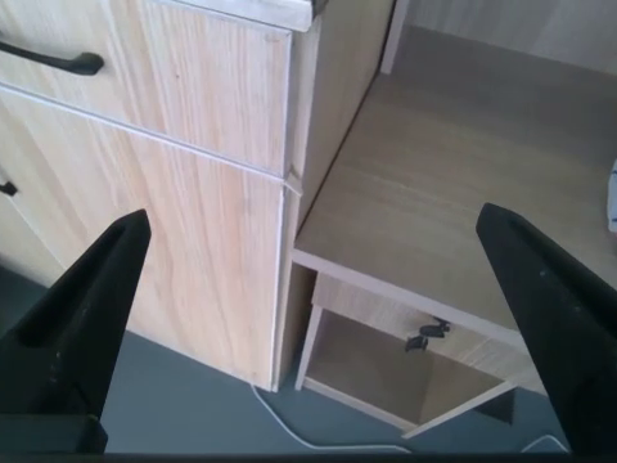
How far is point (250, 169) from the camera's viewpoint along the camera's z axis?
0.35 meters

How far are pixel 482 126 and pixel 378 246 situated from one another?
24.0cm

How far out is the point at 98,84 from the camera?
0.34m

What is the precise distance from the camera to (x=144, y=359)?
99.2 centimetres

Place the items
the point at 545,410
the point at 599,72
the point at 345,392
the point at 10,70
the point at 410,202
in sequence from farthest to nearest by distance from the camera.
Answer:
1. the point at 545,410
2. the point at 345,392
3. the point at 599,72
4. the point at 410,202
5. the point at 10,70

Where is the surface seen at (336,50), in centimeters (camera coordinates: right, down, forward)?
(2.0, -13.3, 32.1)

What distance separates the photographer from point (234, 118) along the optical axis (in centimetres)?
31.6

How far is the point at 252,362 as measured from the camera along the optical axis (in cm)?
78.3

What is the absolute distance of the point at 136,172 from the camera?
417 mm

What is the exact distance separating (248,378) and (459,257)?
1.956 feet

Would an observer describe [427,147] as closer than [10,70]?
No

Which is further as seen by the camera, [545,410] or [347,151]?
[545,410]

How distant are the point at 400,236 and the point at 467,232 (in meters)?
0.07

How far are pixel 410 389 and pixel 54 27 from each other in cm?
88.4

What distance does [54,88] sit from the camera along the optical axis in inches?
14.22

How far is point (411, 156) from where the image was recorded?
20.73 inches

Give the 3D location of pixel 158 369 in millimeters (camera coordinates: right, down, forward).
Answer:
(-354, 328, 983)

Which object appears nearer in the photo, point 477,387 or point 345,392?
point 477,387

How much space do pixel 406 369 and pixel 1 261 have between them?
36.85 inches

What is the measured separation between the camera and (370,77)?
1.911 ft

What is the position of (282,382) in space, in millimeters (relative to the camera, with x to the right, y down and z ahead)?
(-62, 351, 985)

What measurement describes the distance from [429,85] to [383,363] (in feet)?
1.95

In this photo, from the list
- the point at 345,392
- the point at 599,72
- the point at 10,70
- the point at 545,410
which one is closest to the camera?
the point at 10,70
